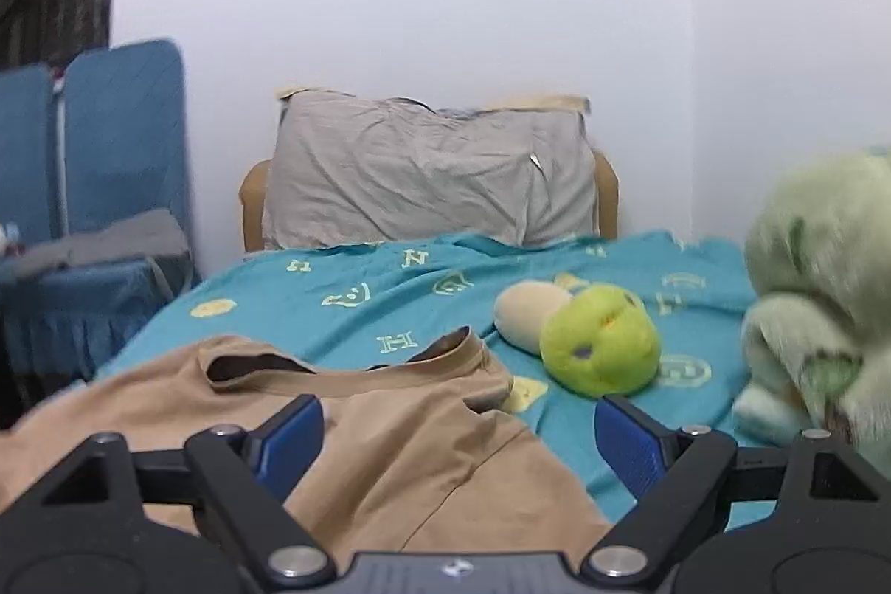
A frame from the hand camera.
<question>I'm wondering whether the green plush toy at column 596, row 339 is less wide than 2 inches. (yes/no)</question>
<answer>No.</answer>
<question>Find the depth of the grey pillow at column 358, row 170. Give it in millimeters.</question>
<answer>1038</answer>
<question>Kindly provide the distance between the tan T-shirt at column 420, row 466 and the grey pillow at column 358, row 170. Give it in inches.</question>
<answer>31.3</answer>
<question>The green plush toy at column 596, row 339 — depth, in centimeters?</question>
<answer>49.8</answer>
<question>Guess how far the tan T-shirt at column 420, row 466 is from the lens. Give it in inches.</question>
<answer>13.1</answer>
